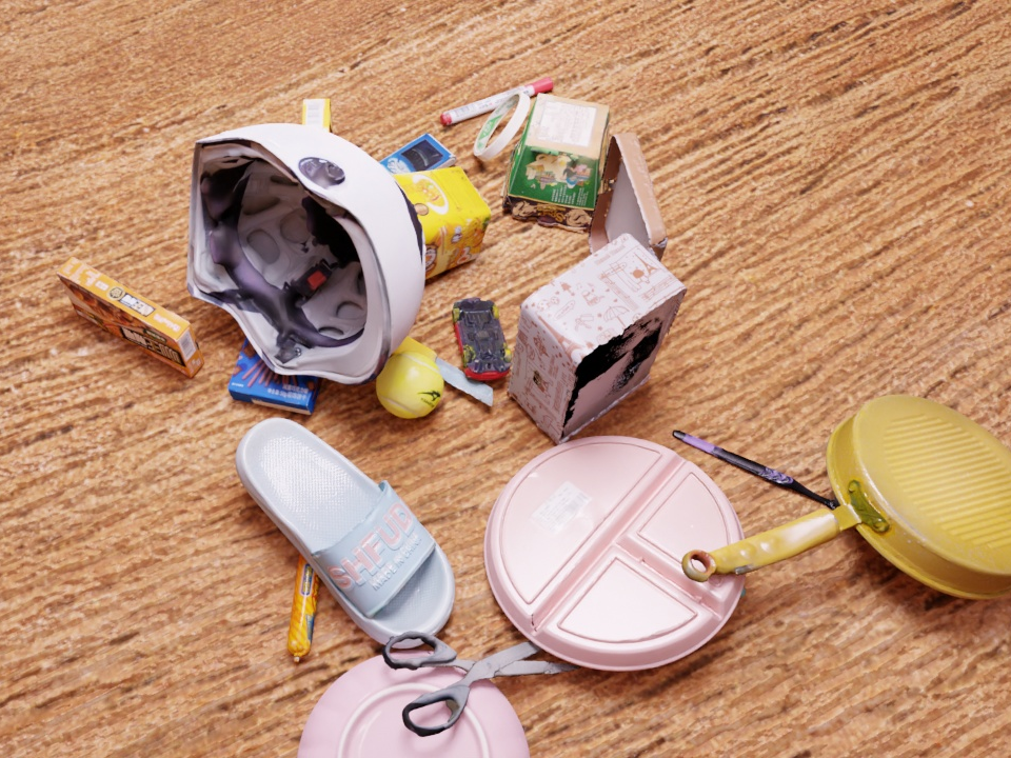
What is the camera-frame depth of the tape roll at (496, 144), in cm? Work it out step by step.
Edges: (526, 92), (477, 158)
Real size across the line of sight: about 9.3 cm
Apparent size = sqrt((526 - 477)^2 + (158 - 92)^2) = 82 px
Focal length: about 970 px
Depth = focal length * real size / apparent size = 970 * 9.3 / 82 = 110.0 cm
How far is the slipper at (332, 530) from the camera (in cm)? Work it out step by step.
Edges: (263, 420), (436, 632)
Real size across the line of sight: about 24.0 cm
Apparent size = sqrt((436 - 263)^2 + (632 - 420)^2) = 274 px
Depth = focal length * real size / apparent size = 970 * 24.0 / 274 = 85.0 cm
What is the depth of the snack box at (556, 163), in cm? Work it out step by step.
Edges: (573, 99), (543, 225)
Real size across the line of sight: about 14.1 cm
Apparent size = sqrt((573 - 543)^2 + (225 - 99)^2) = 130 px
Depth = focal length * real size / apparent size = 970 * 14.1 / 130 = 105.2 cm
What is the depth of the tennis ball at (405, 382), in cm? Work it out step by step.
Edges: (375, 386), (444, 386)
Real size across the line of sight: about 6.7 cm
Apparent size = 444 - 375 = 69 px
Depth = focal length * real size / apparent size = 970 * 6.7 / 69 = 94.2 cm
